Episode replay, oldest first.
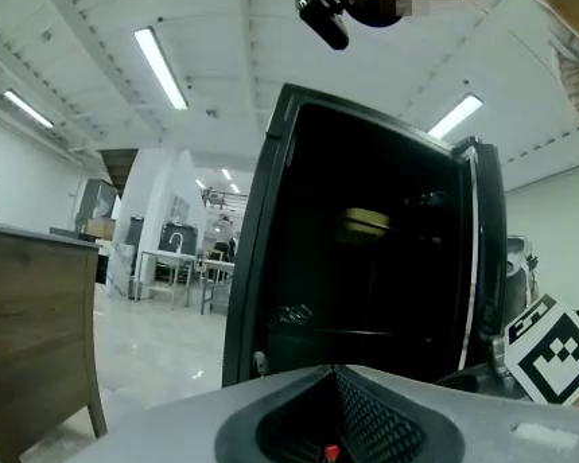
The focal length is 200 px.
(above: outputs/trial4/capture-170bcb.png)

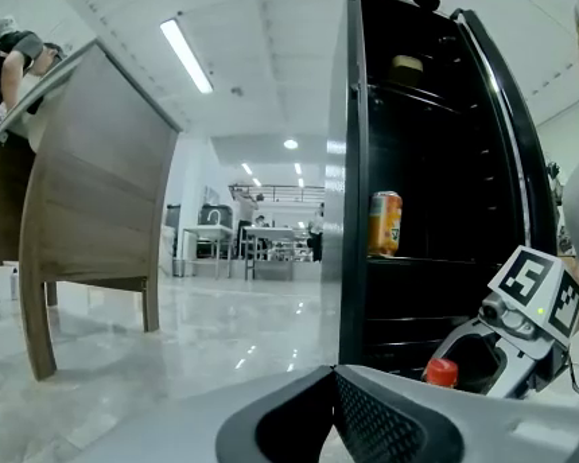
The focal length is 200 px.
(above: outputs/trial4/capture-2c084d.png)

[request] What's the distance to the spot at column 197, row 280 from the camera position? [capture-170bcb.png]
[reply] 3.37 meters or so.
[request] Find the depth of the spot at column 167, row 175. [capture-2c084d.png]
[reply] It's roughly 0.74 meters from the lens.
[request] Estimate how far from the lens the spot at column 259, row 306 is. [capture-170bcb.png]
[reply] The depth is 0.23 meters.
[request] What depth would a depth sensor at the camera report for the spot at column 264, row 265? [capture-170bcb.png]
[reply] 0.25 meters from the camera.
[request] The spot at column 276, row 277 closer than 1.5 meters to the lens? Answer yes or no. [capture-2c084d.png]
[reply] no
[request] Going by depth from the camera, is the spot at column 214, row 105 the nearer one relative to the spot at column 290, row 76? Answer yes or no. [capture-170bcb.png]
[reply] no
